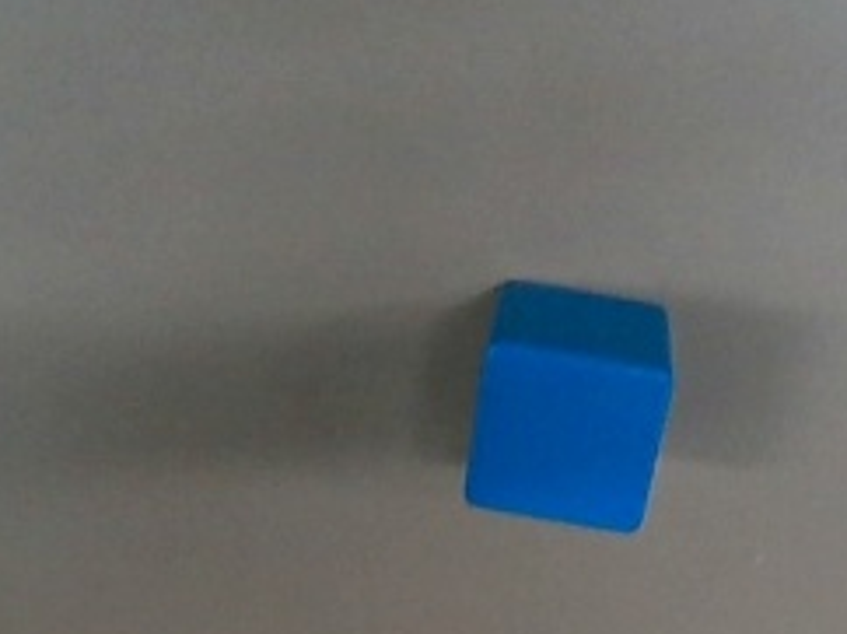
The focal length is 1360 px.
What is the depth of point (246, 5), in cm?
35.9
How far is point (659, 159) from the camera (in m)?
0.374
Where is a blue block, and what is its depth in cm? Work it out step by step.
Position in the image: (575, 394)
Edges: (552, 520), (592, 296)
Size in the image = √((592 − 552)² + (520 − 296)²) = 228 px
True size ≈ 6.5 cm
Depth = focal length × true size ÷ size in the image = 1360 × 6.5 ÷ 228 = 38.8 cm
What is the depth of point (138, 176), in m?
0.383
